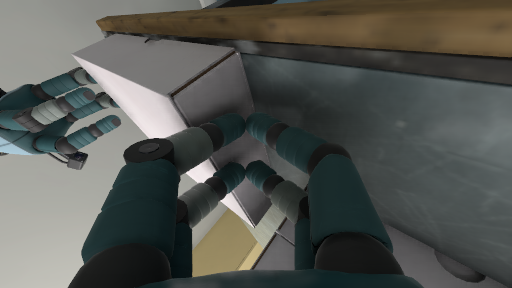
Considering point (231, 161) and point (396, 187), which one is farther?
point (231, 161)

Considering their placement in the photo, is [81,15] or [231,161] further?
[81,15]

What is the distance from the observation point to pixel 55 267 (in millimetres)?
930

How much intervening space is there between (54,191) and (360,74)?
1210mm

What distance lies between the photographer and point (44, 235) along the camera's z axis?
851mm

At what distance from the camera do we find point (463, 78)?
2.25 inches

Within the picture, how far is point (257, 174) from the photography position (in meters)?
0.125

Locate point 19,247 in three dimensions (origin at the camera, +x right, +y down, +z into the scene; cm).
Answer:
(-100.5, 44.0, 80.1)

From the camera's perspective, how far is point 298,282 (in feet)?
0.113

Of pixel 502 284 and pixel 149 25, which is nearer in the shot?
pixel 502 284

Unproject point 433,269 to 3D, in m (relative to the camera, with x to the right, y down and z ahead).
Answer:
(0.104, 0.073, 0.110)

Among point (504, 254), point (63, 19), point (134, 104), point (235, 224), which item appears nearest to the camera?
point (504, 254)

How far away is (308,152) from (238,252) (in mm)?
1801

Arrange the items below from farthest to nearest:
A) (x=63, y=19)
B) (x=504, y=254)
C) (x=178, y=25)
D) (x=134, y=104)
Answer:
(x=63, y=19), (x=134, y=104), (x=178, y=25), (x=504, y=254)

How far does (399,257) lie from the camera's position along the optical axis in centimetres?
11.7

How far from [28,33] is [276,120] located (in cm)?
99.2

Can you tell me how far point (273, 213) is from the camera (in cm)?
32.5

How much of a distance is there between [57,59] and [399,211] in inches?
41.84

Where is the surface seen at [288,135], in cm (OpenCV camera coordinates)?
(1.6, -0.4, 9.1)

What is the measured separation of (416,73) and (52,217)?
1300mm

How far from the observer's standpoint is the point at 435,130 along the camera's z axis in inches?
2.79

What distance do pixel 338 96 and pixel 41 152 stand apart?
32.2 cm

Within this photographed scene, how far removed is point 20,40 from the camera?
61.9 cm
